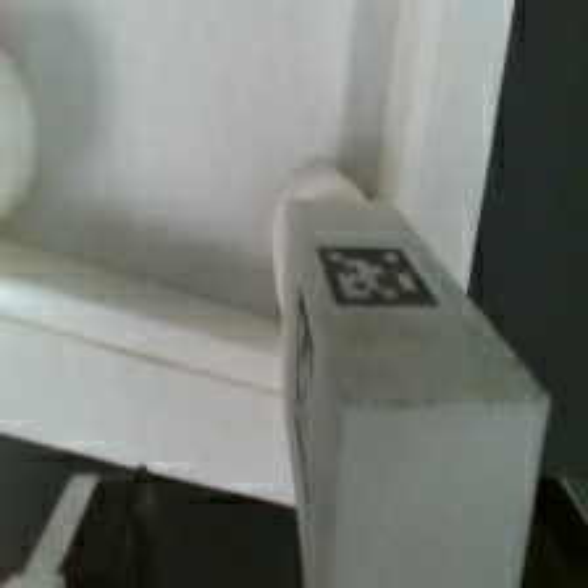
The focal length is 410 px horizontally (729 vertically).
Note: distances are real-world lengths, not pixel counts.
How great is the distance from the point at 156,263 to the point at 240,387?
1.71 inches

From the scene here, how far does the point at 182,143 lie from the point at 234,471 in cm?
6.6

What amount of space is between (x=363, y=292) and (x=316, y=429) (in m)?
0.018

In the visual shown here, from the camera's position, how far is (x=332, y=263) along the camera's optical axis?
8.6 cm

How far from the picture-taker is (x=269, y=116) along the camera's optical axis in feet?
0.486

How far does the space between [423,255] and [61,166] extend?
0.122m

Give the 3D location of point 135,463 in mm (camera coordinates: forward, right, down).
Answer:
(131, -52, 31)

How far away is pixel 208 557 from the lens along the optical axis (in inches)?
6.61

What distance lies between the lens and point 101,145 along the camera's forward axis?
14.3 cm

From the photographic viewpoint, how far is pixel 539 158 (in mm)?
163

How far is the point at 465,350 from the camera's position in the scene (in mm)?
65

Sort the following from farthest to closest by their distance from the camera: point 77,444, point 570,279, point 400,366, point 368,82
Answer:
point 570,279, point 368,82, point 77,444, point 400,366

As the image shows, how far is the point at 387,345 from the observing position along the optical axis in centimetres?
6.5

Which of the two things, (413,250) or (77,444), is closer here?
(413,250)

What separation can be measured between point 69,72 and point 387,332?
0.409 feet

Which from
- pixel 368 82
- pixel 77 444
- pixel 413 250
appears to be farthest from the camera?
pixel 368 82

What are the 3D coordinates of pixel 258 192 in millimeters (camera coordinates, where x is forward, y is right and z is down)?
(150, -14, -20)

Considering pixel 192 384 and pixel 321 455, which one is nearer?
pixel 321 455

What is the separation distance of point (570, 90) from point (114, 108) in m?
0.170

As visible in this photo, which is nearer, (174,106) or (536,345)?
(174,106)

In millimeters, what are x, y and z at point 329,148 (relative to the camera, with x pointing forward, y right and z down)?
(151, 11, -29)

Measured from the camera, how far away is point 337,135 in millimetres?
151

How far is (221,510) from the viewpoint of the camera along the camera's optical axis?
0.545 feet
